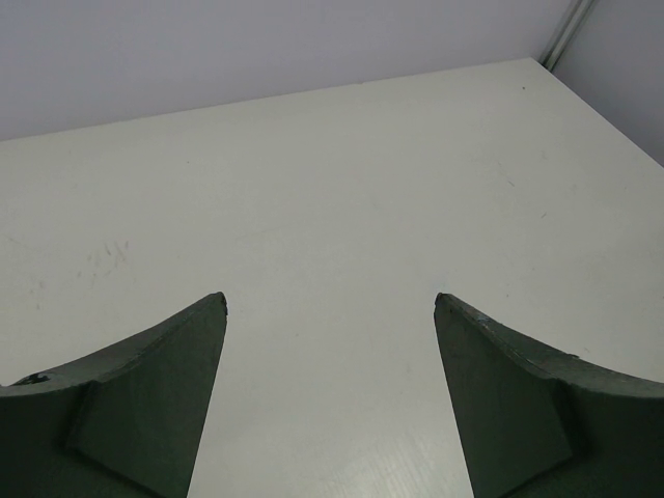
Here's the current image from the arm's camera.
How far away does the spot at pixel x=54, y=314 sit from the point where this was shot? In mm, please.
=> 403
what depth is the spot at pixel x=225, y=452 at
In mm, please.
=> 352
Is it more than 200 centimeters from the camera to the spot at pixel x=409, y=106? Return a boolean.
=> False
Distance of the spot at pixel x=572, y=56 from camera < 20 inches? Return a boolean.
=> False
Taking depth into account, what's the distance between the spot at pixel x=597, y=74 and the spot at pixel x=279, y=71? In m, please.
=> 0.613
